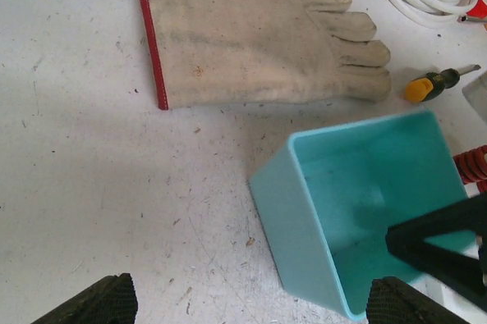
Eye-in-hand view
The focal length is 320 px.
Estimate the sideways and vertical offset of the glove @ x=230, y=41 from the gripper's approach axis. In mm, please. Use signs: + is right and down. (-21, -64)
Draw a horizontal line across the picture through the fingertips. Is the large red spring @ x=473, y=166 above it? yes
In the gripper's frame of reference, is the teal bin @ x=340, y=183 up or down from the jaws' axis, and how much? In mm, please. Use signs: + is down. 49
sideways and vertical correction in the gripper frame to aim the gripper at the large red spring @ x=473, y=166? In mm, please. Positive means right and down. (192, 37)
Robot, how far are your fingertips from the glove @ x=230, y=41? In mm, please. 216
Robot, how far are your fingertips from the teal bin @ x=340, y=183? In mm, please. 201
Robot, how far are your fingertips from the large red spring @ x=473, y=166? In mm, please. 272
